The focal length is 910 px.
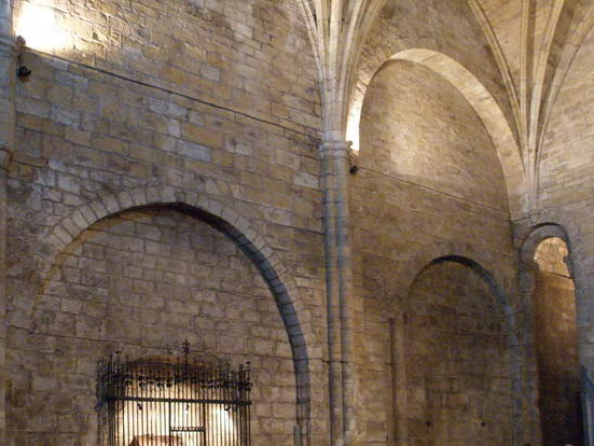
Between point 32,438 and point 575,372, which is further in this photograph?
point 575,372

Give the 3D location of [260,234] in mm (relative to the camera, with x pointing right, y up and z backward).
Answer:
(-530, -163, -13152)

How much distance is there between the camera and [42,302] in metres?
10.6

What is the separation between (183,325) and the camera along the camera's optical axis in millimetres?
12127

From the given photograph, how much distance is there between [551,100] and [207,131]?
337 inches

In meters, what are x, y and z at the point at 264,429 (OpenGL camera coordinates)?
(-0.45, -2.89, -12.81)

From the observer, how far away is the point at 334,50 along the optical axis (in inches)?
578

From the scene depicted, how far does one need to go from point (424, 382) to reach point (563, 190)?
491 centimetres

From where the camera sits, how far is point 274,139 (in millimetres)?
13748

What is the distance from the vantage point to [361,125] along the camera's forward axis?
15755 mm

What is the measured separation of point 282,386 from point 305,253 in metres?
2.00

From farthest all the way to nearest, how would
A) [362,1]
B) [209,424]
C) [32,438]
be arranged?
1. [362,1]
2. [209,424]
3. [32,438]

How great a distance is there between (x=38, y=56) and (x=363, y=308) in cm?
668

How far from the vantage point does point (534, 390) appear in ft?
58.2

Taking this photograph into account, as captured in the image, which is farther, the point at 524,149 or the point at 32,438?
the point at 524,149

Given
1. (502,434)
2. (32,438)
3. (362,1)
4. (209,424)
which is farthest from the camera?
(502,434)

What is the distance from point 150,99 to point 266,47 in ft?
8.73

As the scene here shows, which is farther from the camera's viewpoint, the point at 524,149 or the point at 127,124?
the point at 524,149

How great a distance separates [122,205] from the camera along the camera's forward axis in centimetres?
1146

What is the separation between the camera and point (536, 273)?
18485 mm

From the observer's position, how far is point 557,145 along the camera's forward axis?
1823 centimetres

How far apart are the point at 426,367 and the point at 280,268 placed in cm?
421

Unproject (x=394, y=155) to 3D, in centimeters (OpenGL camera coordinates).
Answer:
(173, 120, -1630)
